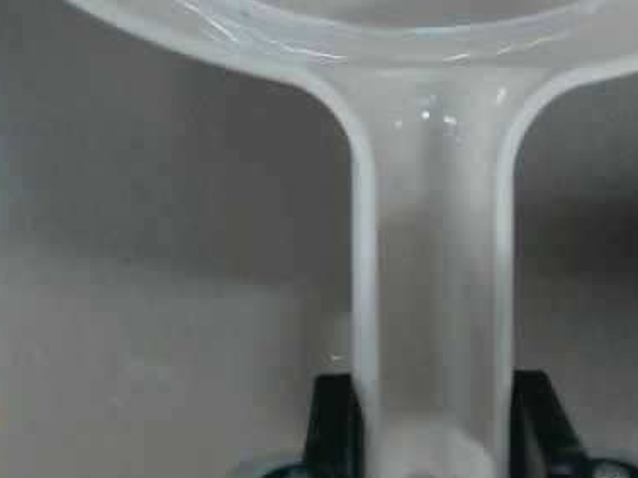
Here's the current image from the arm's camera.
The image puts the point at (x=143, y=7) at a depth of 6.0 inches.
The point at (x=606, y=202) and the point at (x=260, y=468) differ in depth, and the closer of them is the point at (x=260, y=468).
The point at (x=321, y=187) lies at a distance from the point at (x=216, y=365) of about 2.3 inches.
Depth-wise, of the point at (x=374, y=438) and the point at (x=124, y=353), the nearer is the point at (x=374, y=438).
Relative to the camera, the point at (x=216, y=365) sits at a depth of 8.9 inches.
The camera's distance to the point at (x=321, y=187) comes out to 8.5 inches.
